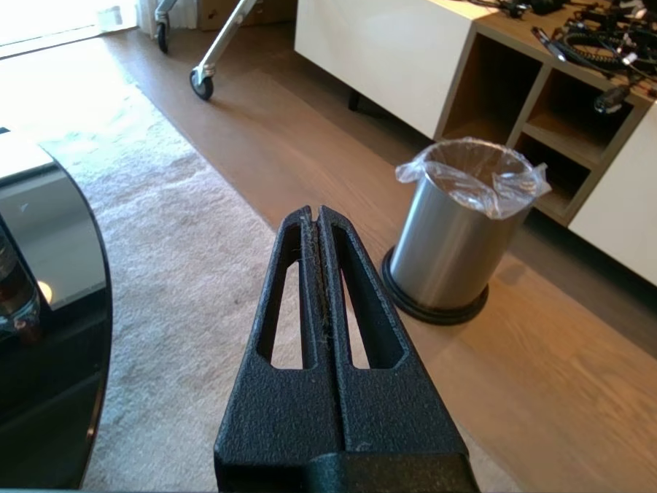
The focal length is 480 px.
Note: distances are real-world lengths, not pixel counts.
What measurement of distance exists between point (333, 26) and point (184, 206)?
697 millimetres

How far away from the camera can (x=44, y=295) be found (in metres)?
0.420

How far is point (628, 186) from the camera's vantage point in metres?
0.951

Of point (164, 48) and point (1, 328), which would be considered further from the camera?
point (164, 48)

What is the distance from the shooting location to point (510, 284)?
1.113m

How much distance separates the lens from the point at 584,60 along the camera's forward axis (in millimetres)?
915

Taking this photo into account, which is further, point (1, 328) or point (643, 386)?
point (643, 386)

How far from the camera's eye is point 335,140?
4.741 ft

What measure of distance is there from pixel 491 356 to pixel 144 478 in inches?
26.62

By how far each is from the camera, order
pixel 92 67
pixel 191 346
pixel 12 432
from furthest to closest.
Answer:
pixel 92 67 > pixel 191 346 > pixel 12 432

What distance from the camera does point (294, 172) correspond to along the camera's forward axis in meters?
1.311

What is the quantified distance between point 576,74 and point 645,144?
0.170 metres

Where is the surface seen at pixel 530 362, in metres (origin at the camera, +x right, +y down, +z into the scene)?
(0.390, 0.227, 0.979)

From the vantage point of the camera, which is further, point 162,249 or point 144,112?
point 144,112

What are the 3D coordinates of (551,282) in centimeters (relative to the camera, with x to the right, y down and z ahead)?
(49.5, 8.2, 113.2)

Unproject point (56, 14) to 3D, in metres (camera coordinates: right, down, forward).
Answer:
(-1.052, -0.902, 1.735)

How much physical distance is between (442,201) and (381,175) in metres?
0.536

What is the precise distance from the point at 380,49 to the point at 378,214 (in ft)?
1.454

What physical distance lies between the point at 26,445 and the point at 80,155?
43.28 inches

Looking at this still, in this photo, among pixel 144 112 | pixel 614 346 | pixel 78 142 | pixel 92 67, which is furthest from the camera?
pixel 92 67

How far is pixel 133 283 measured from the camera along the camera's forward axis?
0.973 meters

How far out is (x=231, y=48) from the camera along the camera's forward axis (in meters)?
1.773

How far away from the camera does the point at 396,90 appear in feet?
4.297
